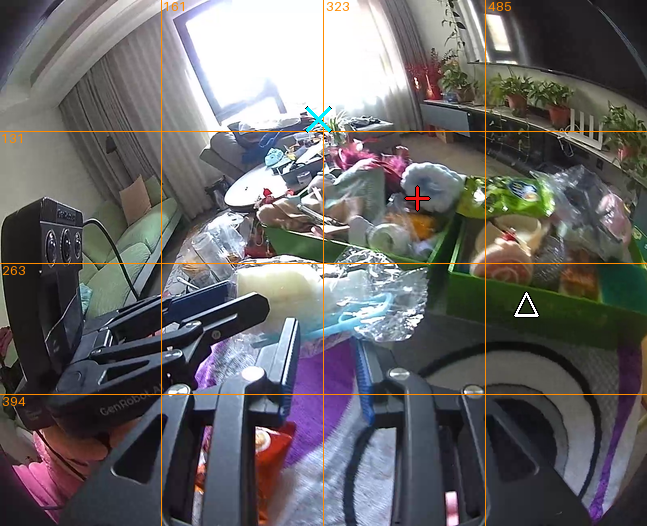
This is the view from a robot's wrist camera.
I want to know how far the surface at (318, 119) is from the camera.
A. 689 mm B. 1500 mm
B.

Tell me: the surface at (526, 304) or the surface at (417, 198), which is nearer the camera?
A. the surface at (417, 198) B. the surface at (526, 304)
B.

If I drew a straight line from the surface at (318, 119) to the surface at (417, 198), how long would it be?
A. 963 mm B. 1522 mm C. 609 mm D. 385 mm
B.

